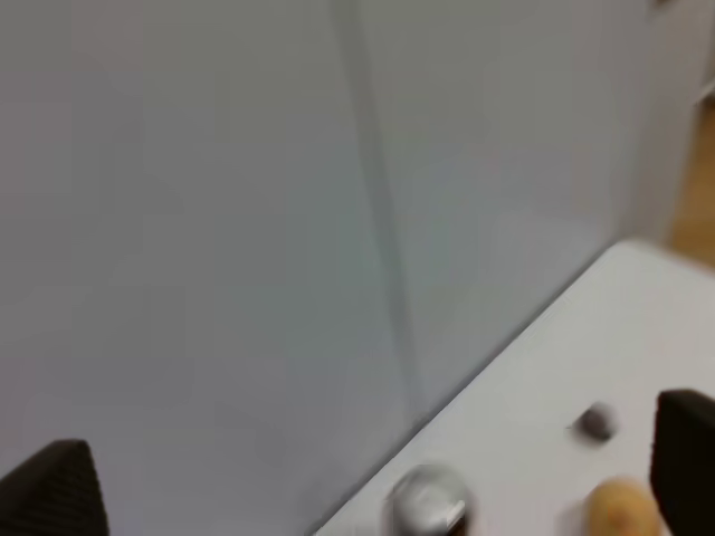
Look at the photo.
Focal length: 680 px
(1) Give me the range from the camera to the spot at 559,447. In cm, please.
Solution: Roughly 69.7 centimeters.
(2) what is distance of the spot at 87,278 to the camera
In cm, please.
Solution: Approximately 38.3 centimeters.
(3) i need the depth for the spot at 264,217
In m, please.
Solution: About 0.457 meters from the camera.
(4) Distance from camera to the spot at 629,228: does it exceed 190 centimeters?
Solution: no
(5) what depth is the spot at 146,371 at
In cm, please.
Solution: About 44.1 centimeters from the camera.
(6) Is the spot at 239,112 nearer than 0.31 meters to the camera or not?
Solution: no
